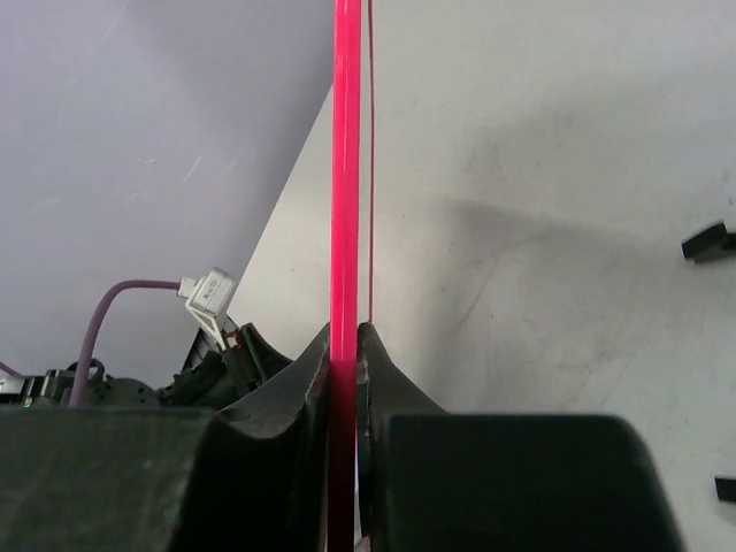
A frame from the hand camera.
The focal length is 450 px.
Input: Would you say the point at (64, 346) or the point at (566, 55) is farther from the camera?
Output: the point at (64, 346)
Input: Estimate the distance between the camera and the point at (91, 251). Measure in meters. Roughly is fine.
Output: approx. 0.71 m
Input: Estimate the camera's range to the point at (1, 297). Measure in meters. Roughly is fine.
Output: approx. 0.66 m
